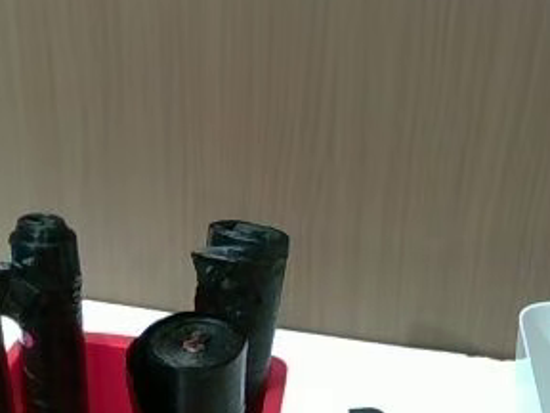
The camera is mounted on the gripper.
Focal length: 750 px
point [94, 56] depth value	58.8 centimeters
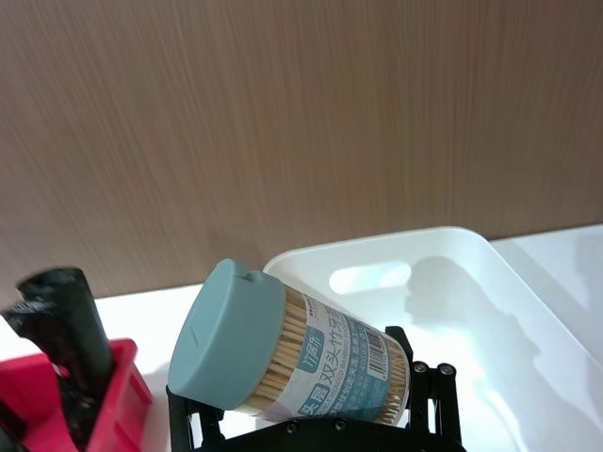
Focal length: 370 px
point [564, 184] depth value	42.7 centimeters
